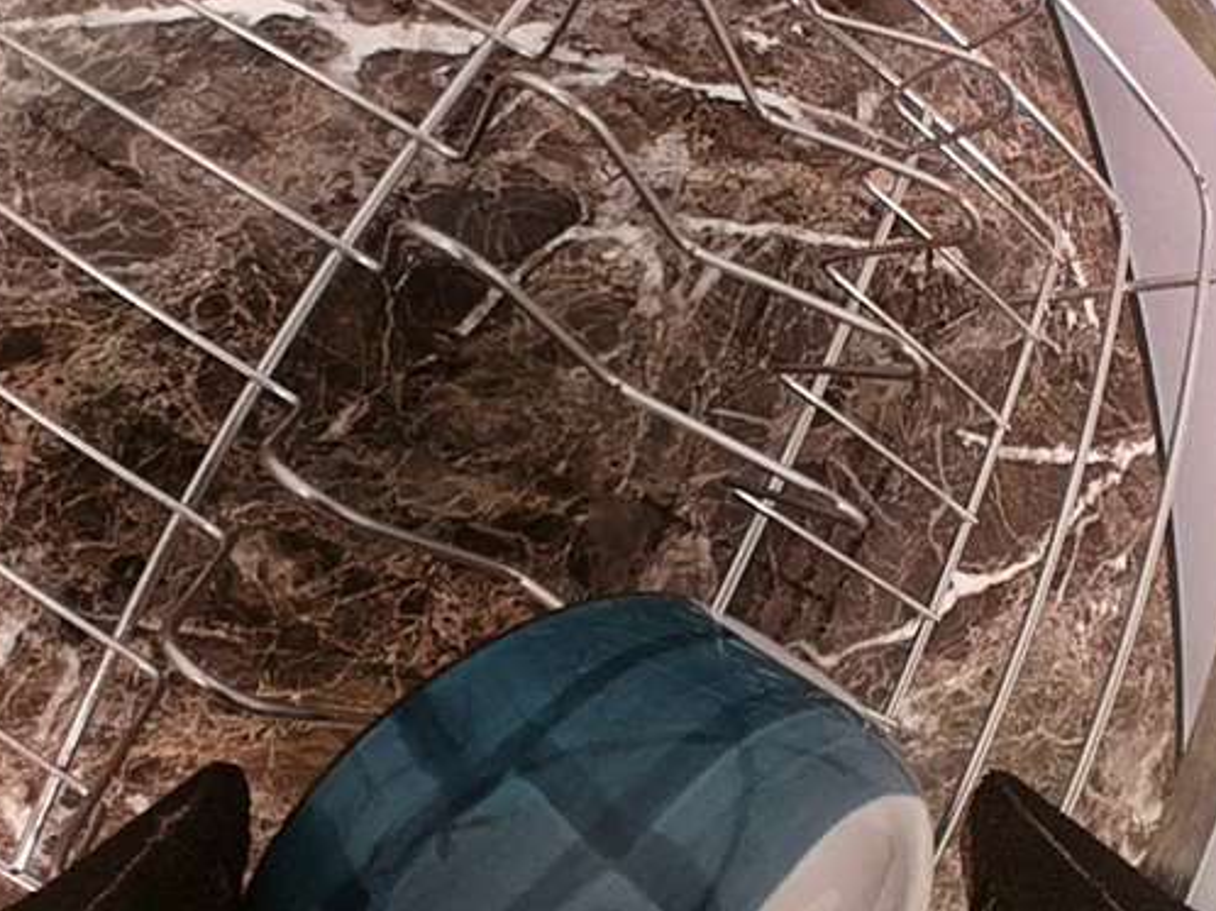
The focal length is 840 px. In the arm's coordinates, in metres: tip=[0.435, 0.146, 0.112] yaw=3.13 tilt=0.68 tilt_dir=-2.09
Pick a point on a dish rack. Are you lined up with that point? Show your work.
Dish rack: pixel (951, 260)
Going straight down, the gripper lands at: (607, 832)
Gap right in the picture ≈ 0.157 m
Gap up in the picture ≈ 0.119 m
Picture right, in the arm's axes = (cos(yaw), sin(yaw)) = (cos(3.13), sin(3.13)) = (-1.000, 0.012)
Picture up, in the arm's axes = (-sin(yaw), cos(yaw)) = (-0.012, -1.000)
Move = gap right × picture right + gap up × picture up = 0.157 × (-1.000, 0.012) + 0.119 × (-0.012, -1.000) = (-0.158, -0.117) m
New position = tip + move = (0.435, 0.146) + (-0.158, -0.117) = (0.277, 0.029) m
Length of the move = √((-0.158)² + (-0.117)²) = 0.197 m
Lined up (within 0.02 m)? 0.197 ≥ 0.02, so no
